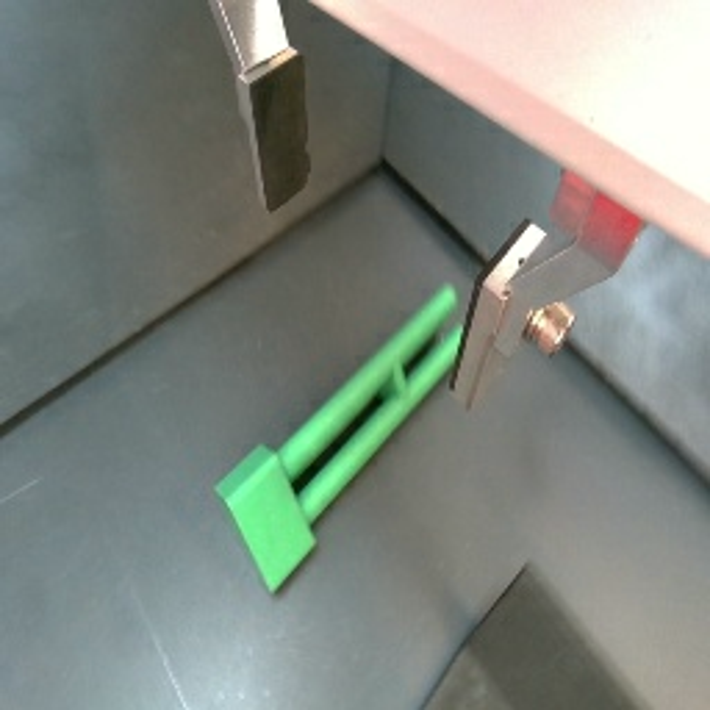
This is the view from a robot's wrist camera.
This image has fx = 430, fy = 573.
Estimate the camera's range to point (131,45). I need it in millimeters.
232 millimeters
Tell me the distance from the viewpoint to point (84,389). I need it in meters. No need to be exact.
0.24 meters
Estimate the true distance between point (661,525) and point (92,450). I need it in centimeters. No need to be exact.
30 centimeters
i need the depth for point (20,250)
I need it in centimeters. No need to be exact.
22 centimeters
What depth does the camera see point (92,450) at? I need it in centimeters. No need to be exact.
22 centimeters
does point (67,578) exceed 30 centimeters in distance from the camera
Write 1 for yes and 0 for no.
0
